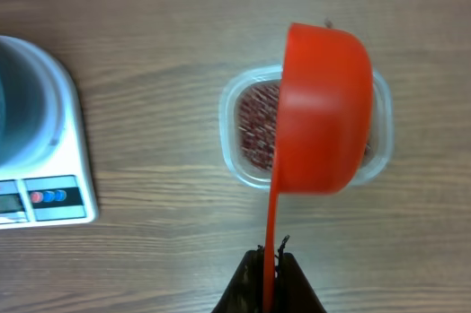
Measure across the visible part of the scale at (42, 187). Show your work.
Physical size ≈ 20.3 cm
Edge pixels: (44, 52), (44, 225)
Size in pixels = 225 - 52 = 173 px
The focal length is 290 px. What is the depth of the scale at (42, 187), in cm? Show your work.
Depth = focal length * physical size / size in pixels = 290 * 20.3 / 173 = 34.0 cm
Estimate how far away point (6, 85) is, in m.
0.25
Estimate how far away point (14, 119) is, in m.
0.26
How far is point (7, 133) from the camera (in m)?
0.26
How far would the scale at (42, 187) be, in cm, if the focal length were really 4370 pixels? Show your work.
Depth = focal length * physical size / size in pixels = 4370 * 20.3 / 173 = 512.8 cm
